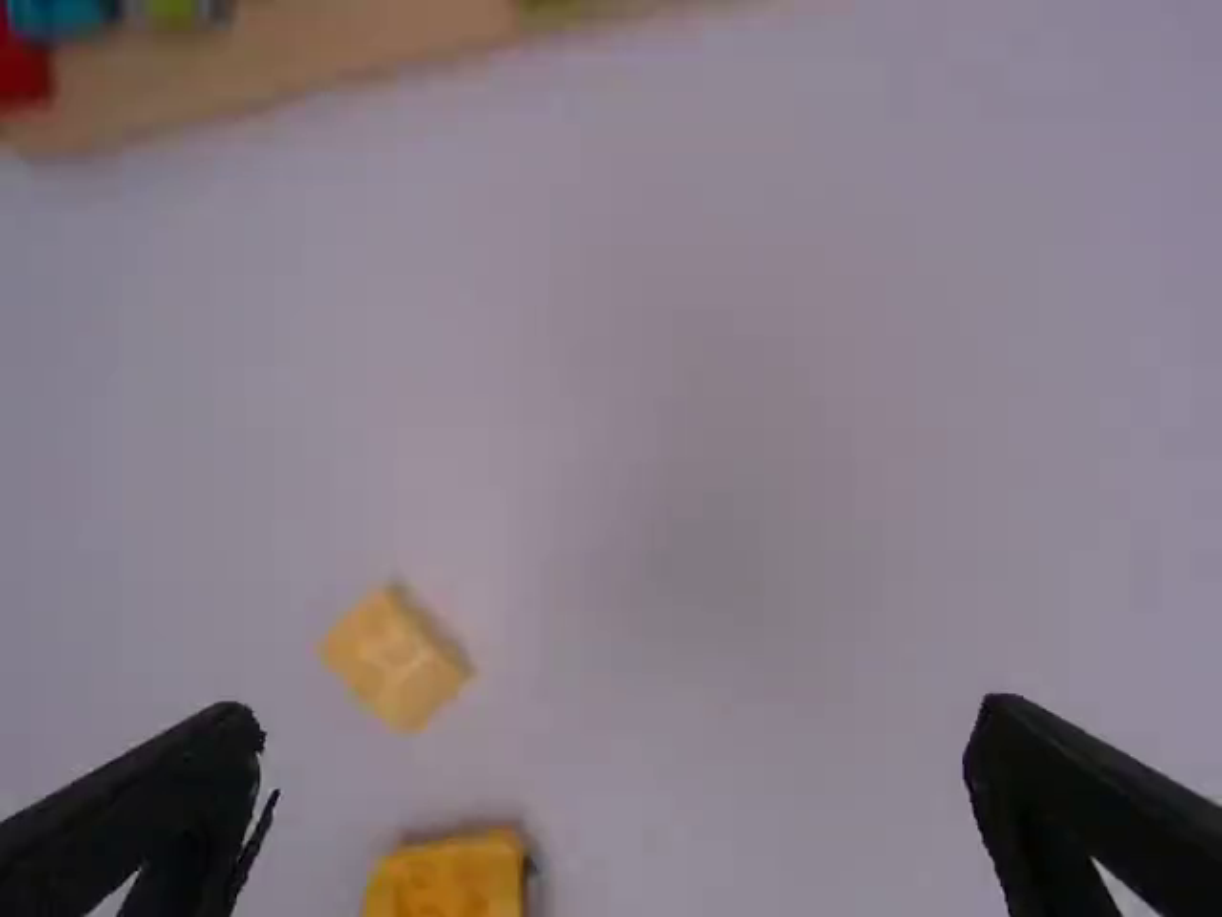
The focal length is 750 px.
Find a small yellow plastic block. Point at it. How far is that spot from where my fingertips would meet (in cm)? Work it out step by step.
Where the fingertips would meet: at (618, 742), depth ≈ 9.5 cm
Small yellow plastic block: at (384, 648), depth ≈ 27.7 cm
Ahead = object depth − fingertip depth = 27.7 − 9.5 = 18.2 cm
Right of the fingertips ≈ -8.5 cm
Down from the fingertips ≈ 3.2 cm
Distance = √(ahead² + right² + down²) = √(18.2² + (-8.5)² + 3.2²) = 20.3 cm
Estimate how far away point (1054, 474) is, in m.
0.299
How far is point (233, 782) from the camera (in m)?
0.089
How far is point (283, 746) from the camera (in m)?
0.289
